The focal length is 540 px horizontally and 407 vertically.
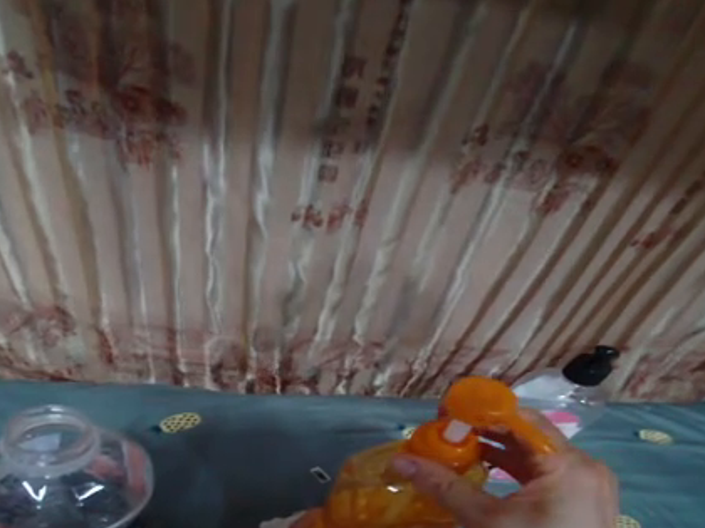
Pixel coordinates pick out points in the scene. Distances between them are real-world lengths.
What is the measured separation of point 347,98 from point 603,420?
0.58m

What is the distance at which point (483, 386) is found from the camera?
0.718 feet

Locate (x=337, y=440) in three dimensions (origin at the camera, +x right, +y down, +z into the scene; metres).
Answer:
(-0.013, 0.222, 0.489)

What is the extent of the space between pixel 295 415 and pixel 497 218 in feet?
1.72

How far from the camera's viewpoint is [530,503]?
0.20m

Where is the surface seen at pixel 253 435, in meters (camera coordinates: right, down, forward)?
(-0.094, 0.210, 0.475)

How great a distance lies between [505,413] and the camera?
211 mm

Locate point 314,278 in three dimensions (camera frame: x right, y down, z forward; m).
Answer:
(-0.060, 0.033, 0.886)

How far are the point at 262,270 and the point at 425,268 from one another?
10.33 inches

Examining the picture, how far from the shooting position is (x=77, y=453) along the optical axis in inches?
8.24

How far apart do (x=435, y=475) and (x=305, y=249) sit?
67.6 centimetres

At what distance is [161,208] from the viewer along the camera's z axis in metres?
0.83

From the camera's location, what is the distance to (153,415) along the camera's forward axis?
1.588 ft

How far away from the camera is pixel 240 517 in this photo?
1.258ft

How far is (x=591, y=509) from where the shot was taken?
199mm

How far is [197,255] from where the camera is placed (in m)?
0.86
